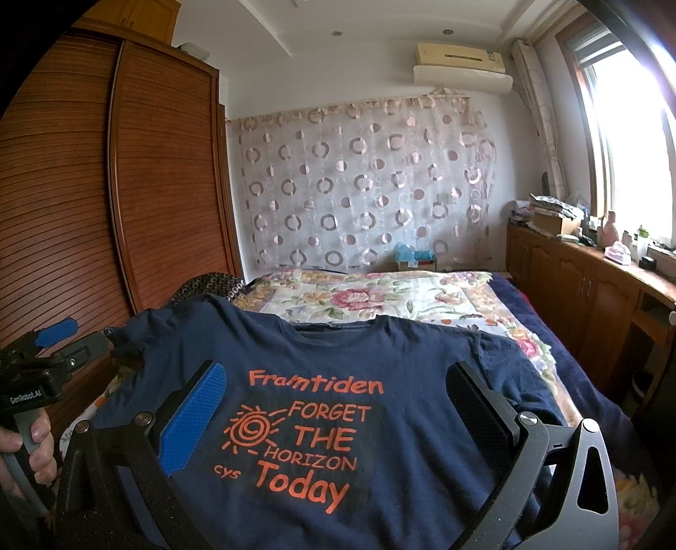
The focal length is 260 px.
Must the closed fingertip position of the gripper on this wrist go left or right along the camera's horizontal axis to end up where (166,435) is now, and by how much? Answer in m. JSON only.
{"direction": "left", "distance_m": 0.055}

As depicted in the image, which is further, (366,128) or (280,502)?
(366,128)

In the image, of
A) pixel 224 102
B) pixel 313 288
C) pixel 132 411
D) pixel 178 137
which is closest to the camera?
pixel 132 411

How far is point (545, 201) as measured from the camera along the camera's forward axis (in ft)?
4.225

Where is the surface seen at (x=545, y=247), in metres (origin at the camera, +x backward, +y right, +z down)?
(-1.344, 1.383, -0.287)

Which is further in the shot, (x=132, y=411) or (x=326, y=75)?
(x=326, y=75)

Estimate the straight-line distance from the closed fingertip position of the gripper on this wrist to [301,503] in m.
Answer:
0.156

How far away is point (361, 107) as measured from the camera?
1.764 metres

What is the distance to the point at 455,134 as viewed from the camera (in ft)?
5.599

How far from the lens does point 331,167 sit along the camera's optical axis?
6.533 feet

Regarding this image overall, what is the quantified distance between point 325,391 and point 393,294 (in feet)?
3.281

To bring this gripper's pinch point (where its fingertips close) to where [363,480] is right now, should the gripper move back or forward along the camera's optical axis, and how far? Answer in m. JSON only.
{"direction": "forward", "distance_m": 0.065}

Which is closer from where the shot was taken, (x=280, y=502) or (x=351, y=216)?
(x=280, y=502)

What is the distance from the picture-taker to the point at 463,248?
2.020 m

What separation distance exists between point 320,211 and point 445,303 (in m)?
1.385

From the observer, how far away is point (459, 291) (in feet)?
4.039

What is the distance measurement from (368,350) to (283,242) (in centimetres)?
201.2

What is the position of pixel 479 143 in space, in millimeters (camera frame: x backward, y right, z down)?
(-1689, 1164, -1199)

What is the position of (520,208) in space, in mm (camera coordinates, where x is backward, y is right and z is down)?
(-1684, 1477, -659)

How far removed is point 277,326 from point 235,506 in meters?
0.336

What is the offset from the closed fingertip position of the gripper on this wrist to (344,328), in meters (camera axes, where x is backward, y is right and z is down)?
(-0.355, 0.012, 0.031)

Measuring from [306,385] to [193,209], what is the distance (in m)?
1.087

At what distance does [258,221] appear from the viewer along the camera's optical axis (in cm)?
225.8

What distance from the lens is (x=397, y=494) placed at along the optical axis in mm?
174

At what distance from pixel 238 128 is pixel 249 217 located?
871mm

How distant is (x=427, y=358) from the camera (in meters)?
0.369

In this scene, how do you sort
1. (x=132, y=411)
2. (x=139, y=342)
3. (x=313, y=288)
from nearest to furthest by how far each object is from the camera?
(x=132, y=411)
(x=139, y=342)
(x=313, y=288)
